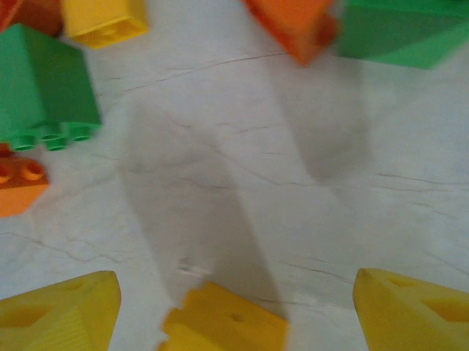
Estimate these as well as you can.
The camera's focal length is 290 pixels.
Query: Taking horizontal pixel position as a number rising toward the right, does the yellow brick at (97, 23) score higher than the orange brick at (23, 180)?
Result: Yes.
Query: Someone directly in front of the camera, looking back at it, wants to face the orange brick at (23, 180). Should they turn left or right?
Result: Right.
Query: If you slide a card upward over the picture from the bottom, which of the orange brick at (23, 180) or the yellow brick at (97, 23) disappears sooner?
Result: The orange brick.
